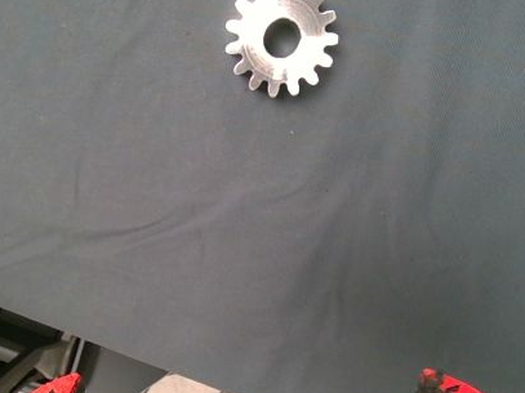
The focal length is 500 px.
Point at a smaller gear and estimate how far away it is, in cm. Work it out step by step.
Pixel: (276, 5)
Endpoints: (247, 0), (315, 69)
Apparent span = √((315 - 247)² + (69 - 0)²) = 97 px
Real span ≈ 4.6 cm
Depth = focal length × real span / apparent span = 500 × 4.6 / 97 = 23.7 cm
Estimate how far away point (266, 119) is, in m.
0.262
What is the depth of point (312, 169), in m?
0.269
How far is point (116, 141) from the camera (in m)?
0.272
